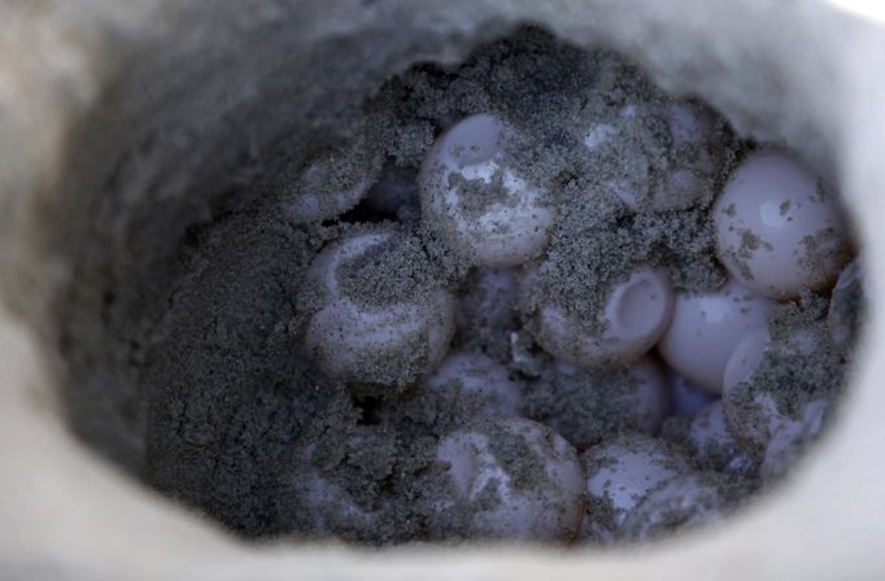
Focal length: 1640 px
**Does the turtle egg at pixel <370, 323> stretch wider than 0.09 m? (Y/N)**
N

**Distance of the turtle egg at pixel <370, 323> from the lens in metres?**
0.442

